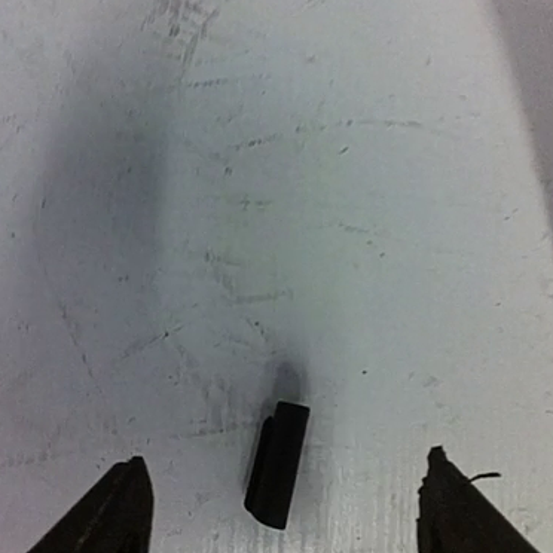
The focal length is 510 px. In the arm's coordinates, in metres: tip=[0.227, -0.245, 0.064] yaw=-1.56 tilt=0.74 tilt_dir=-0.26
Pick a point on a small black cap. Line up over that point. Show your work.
Small black cap: pixel (277, 463)
Where the gripper would land: (243, 438)
Gap right in the picture ≈ 0.010 m
Gap up in the picture ≈ -0.007 m
Picture right, in the arm's axes = (cos(yaw), sin(yaw)) = (cos(-1.56), sin(-1.56)) = (0.011, -1.000)
Picture up, in the arm's axes = (-sin(yaw), cos(yaw)) = (1.000, 0.011)
Move = gap right * picture right + gap up * picture up = 0.010 * (0.011, -1.000) + (-0.007) * (1.000, 0.011) = (-0.007, -0.010) m
Target = tip + move = (0.227, -0.245) + (-0.007, -0.010) = (0.220, -0.255) m
Distance to move = sqrt((-0.007)^2 + (-0.010)^2) = 0.012 m
Lined up before moving (within 0.02 m)? 0.012 < 0.02, so yes
